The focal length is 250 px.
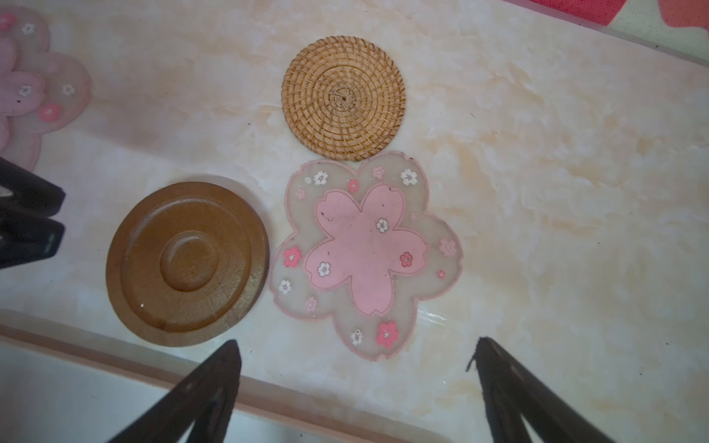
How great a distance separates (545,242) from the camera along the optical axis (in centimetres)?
21.3

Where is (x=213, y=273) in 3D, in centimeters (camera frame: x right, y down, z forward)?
(-10.6, 4.1, 18.4)

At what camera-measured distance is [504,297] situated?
0.663 ft

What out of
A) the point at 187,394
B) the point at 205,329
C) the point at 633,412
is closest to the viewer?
the point at 187,394

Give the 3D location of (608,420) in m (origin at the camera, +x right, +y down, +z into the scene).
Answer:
(0.196, 0.149, 0.193)

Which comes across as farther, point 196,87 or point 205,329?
point 196,87

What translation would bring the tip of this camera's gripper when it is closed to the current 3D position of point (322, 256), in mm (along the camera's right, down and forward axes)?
(-27, -20, 102)

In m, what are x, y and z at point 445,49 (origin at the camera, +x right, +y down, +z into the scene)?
(0.087, -0.149, 0.241)

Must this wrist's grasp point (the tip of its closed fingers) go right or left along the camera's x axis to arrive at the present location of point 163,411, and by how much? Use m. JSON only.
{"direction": "left", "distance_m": 0.051}

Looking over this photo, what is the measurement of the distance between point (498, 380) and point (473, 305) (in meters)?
0.121

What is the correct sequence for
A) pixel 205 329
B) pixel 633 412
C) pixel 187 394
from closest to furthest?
pixel 187 394 → pixel 205 329 → pixel 633 412

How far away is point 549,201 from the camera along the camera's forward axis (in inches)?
8.69

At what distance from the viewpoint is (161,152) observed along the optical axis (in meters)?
0.200

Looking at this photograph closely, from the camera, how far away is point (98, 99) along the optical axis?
8.00 inches

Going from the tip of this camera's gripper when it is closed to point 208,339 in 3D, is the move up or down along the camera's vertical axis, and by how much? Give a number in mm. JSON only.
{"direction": "down", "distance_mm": 31}

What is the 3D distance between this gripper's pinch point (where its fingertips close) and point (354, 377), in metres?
0.108

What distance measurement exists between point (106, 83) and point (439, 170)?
0.289 meters

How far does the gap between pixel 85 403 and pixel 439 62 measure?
37.0 cm

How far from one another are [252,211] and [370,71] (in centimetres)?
15.3

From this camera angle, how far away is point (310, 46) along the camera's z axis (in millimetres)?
220

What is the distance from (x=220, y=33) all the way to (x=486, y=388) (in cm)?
30.3

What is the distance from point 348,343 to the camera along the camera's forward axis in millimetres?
188

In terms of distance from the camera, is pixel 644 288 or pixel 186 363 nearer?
pixel 186 363

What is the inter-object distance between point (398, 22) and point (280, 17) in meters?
0.113

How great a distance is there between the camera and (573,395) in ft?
0.635

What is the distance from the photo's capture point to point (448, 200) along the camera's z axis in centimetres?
21.3

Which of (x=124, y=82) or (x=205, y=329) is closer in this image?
(x=205, y=329)
